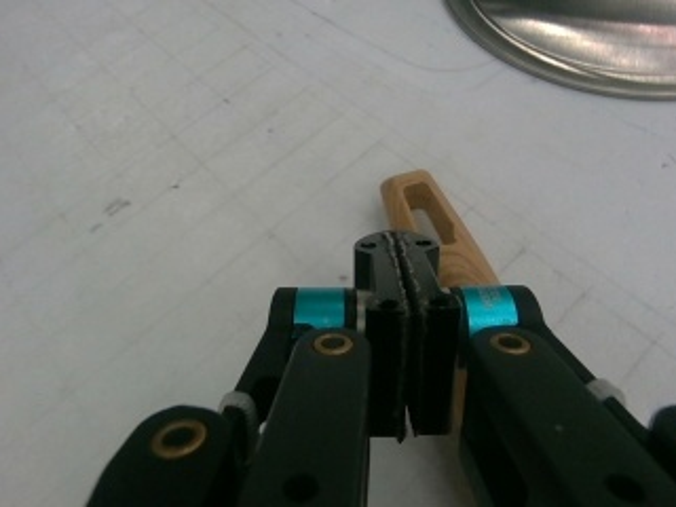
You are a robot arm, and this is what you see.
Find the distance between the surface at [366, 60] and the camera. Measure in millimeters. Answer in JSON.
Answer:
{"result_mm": 175}
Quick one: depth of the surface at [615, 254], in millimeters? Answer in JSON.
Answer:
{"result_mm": 125}
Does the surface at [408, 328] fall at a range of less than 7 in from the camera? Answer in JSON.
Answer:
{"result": true}
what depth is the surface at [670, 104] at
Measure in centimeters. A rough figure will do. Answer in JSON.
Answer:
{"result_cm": 15}
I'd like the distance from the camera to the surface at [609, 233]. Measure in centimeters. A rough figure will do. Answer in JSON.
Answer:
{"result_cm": 13}
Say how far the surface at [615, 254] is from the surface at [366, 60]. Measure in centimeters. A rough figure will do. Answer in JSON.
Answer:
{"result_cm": 11}
